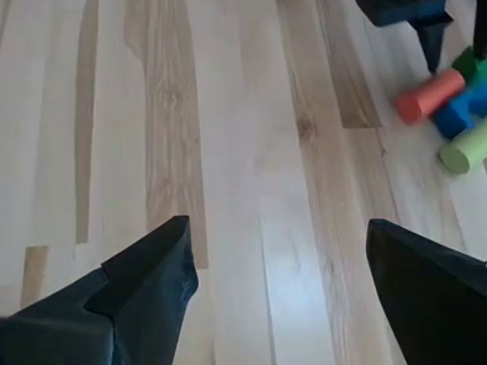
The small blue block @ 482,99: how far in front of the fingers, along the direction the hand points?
0.284 metres
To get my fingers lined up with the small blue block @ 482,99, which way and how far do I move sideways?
right by 0.215 metres
